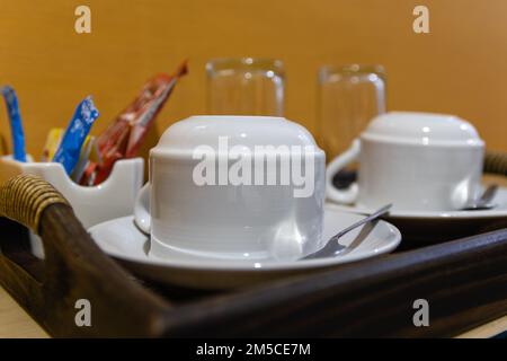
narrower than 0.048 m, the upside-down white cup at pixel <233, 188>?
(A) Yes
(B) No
(B)
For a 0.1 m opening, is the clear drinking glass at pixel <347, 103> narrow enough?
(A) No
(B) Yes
(B)
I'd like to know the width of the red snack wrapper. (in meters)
0.021 m
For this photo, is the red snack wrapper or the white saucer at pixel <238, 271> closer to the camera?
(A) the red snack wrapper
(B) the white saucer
(B)
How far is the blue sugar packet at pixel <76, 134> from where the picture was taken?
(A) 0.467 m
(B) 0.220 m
(A)
